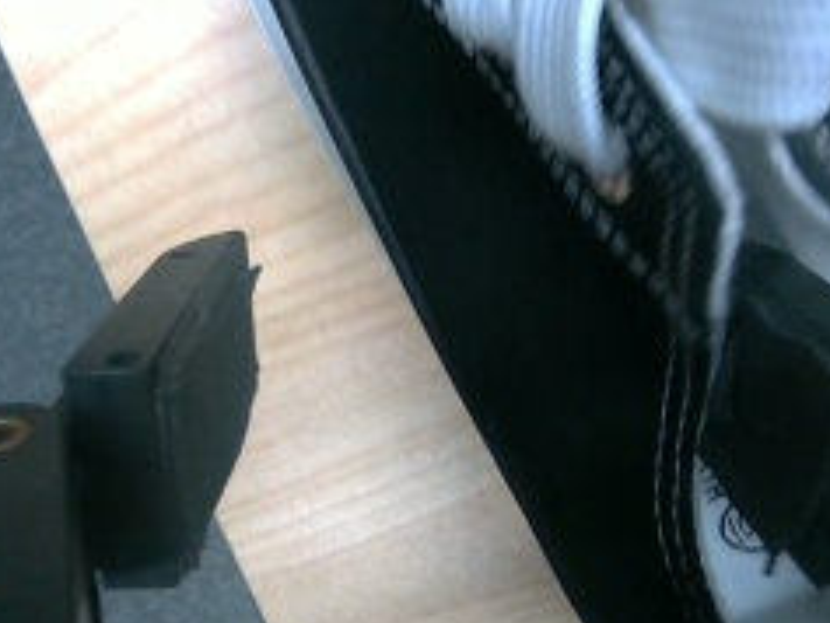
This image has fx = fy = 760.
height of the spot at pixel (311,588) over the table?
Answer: 0 mm
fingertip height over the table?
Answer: 36 mm
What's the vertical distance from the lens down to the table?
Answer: 146 mm
